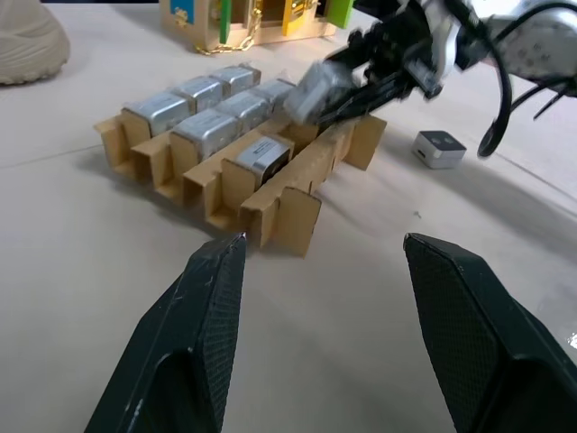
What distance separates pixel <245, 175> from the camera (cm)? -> About 22.3 centimetres.
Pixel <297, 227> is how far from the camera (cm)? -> I'd estimate 22.6 centimetres.
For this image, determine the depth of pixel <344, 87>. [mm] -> 263 millimetres.
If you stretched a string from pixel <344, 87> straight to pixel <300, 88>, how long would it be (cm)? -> approx 3.3 centimetres
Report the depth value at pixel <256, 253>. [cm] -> It's roughly 22.5 centimetres from the lens.
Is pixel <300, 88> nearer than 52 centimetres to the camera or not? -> Yes
